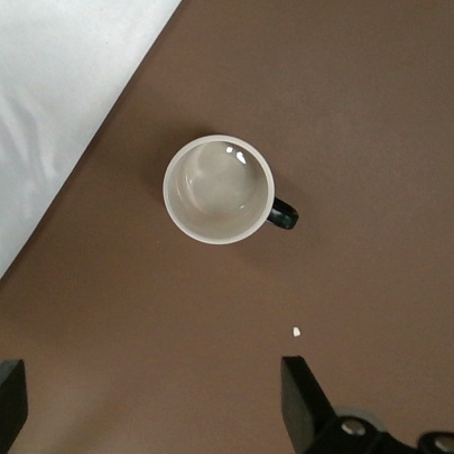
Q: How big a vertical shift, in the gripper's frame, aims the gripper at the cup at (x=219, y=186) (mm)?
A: 46 mm up.
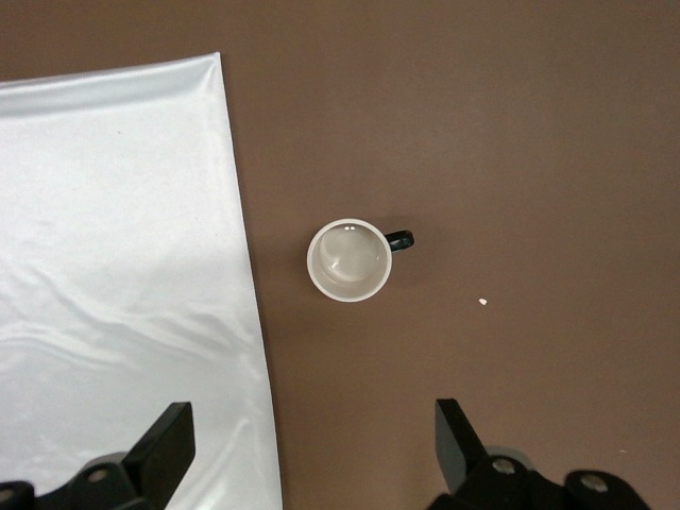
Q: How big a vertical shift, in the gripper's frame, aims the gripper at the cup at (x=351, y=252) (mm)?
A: 21 mm up.
